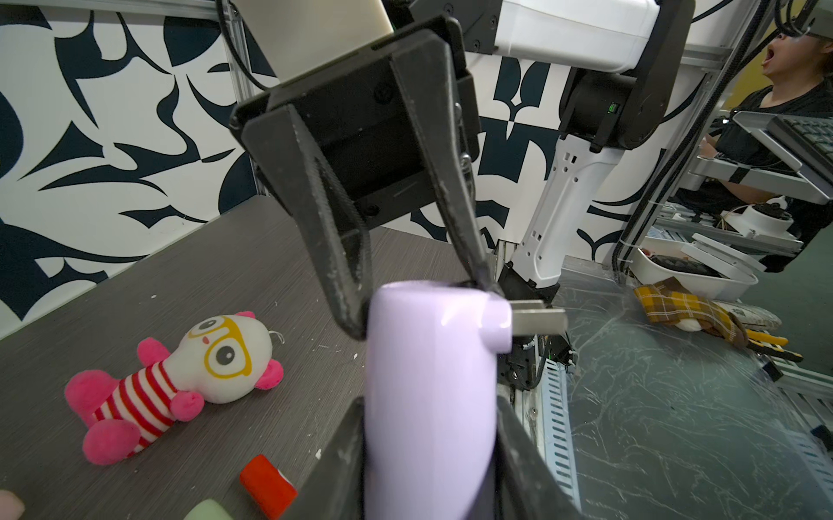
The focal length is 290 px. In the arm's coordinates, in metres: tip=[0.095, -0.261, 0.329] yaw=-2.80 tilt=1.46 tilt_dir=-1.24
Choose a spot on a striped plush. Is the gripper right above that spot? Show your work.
Striped plush: at (181, 382)
Where the gripper would land: (424, 414)
Offset right in the image: about -0.271 m
Offset up in the image: about 0.158 m
Image right, in the arm's axes = (cos(yaw), sin(yaw)) = (cos(-2.80), sin(-2.80)) = (-0.942, -0.335)
Image up, in the arm's axes = (-sin(yaw), cos(yaw)) = (0.335, -0.942)
Move = offset right * image right + offset up * image up = -0.271 * (-0.942, -0.335) + 0.158 * (0.335, -0.942) = (0.308, -0.058) m
New position = tip + move = (0.095, -0.261) + (0.308, -0.058) = (0.403, -0.319) m
Length of the move = sqrt(0.308^2 + (-0.058)^2) = 0.313 m
Lined up (within 0.02 m)? 0.313 >= 0.02, so no
